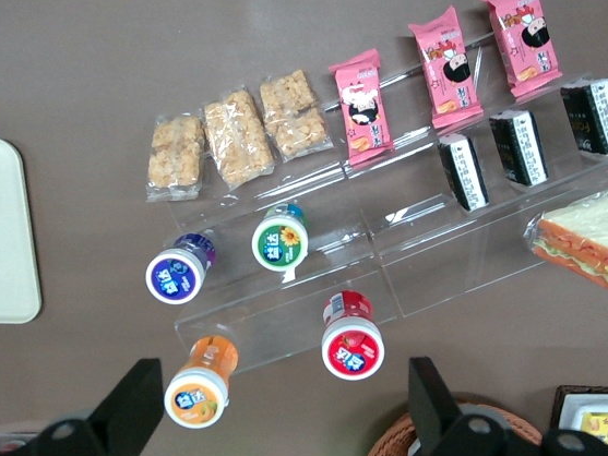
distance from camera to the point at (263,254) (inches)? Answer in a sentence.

Relative to the camera, the point at (263,254) sits at a depth of 16.4 inches.

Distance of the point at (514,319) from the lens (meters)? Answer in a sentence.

The distance between the lens and the point at (514,319) is 0.605 meters.

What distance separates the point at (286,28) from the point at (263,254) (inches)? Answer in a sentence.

The distance from the point at (286,28) to the point at (263,254) is 11.7 inches.

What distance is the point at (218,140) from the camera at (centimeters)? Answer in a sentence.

The distance between the lens and the point at (218,140) is 52.6 centimeters.

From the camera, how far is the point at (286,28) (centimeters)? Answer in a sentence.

The point at (286,28) has a depth from the camera of 52.2 centimeters.

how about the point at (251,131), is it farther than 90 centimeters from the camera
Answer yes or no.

No.

